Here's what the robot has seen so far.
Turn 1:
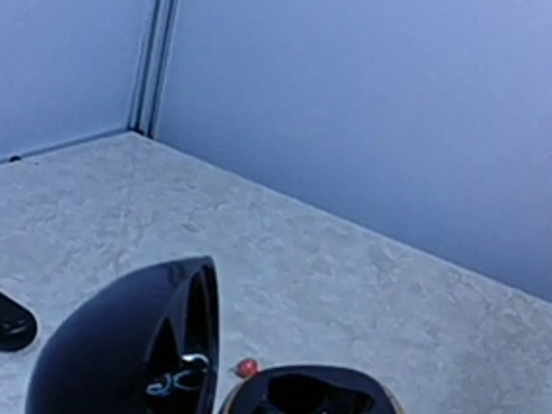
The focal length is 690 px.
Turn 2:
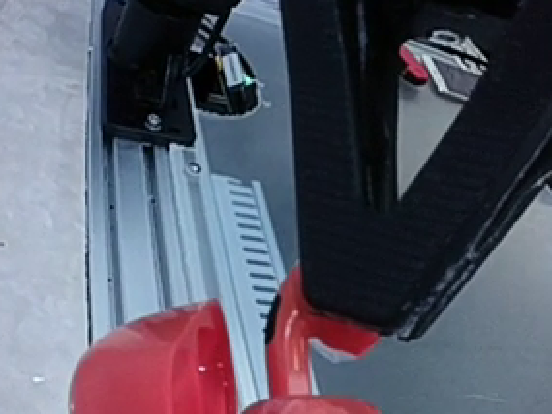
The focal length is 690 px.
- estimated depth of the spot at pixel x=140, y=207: 431 mm.
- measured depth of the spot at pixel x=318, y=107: 97 mm.
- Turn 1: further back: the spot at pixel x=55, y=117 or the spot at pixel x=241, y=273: The spot at pixel x=55, y=117.
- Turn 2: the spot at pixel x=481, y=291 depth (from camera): 524 mm.
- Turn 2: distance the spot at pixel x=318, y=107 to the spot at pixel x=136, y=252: 322 mm.
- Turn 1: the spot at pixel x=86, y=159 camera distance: 823 mm.
